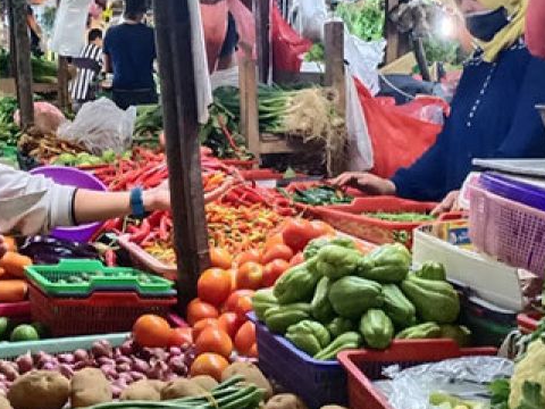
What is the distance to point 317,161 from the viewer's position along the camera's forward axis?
20.7ft

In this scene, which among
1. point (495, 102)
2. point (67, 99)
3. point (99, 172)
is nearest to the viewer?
point (495, 102)

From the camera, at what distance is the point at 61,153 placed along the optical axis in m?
6.39

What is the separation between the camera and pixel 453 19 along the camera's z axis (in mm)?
4984

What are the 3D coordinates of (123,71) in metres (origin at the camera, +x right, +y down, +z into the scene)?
(-1.46, -1.31, 8.44)

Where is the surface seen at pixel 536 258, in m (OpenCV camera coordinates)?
(0.62, 0.13, 2.25)

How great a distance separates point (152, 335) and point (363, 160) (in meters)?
3.50

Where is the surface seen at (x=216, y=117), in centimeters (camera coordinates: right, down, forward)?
(-41, -64, 640)

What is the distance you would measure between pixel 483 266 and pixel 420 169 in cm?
267

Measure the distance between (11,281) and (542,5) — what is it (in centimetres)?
234

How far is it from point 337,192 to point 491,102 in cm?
101

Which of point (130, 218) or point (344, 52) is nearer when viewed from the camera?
point (130, 218)

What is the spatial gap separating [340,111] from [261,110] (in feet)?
1.96

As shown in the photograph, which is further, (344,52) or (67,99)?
(67,99)

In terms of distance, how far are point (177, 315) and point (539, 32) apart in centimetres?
172

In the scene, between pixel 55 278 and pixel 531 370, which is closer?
pixel 531 370

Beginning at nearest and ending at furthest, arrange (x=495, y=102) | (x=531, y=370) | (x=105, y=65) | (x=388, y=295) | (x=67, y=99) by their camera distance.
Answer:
(x=531, y=370)
(x=388, y=295)
(x=495, y=102)
(x=67, y=99)
(x=105, y=65)

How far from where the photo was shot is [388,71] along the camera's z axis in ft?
38.6

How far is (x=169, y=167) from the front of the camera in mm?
3280

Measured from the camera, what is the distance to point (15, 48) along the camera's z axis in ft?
22.1

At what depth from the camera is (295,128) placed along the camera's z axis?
6.16 meters

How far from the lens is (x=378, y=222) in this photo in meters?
3.93

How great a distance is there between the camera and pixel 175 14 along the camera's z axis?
121 inches
